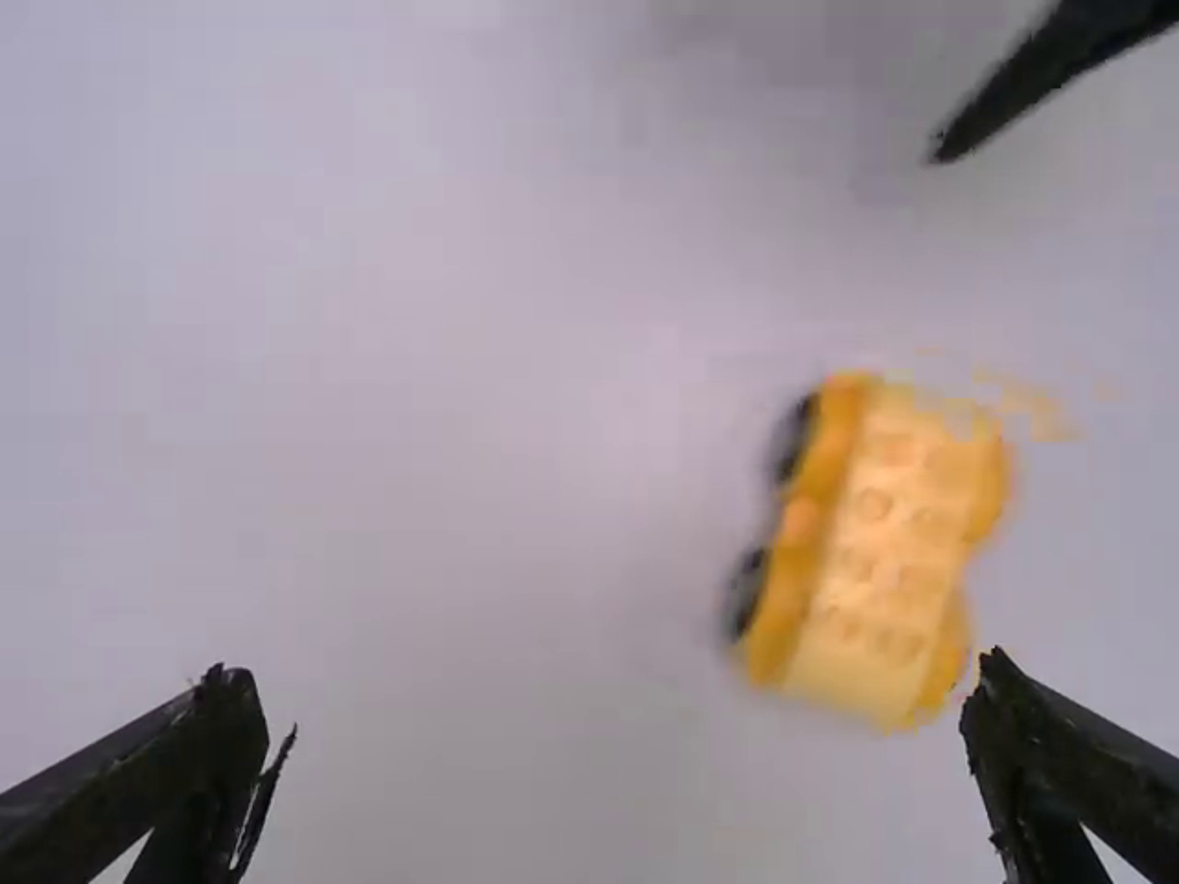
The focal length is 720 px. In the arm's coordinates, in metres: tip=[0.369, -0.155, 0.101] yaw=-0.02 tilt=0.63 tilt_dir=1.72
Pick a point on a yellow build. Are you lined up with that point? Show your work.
Yellow build: pixel (853, 621)
Spot straight below the gripper: (659, 625)
Error right in the image ≈ 0.052 m
Error up in the image ≈ 0.004 m
Image right, in the arm's axes = (cos(yaw), sin(yaw)) = (cos(-0.02), sin(-0.02)) = (1.000, -0.020)
Image up, in the arm's axes = (-sin(yaw), cos(yaw)) = (0.020, 1.000)
Move = error right · image right + error up · image up = 0.052 · (1.000, -0.020) + 0.004 · (0.020, 1.000) = (0.052, 0.003) m
Target = tip + move = (0.369, -0.155) + (0.052, 0.003) = (0.421, -0.152) m
Length of the move = √(0.052² + 0.003²) = 0.052 m
Lined up (within 0.02 m)? 0.052 ≥ 0.02, so no
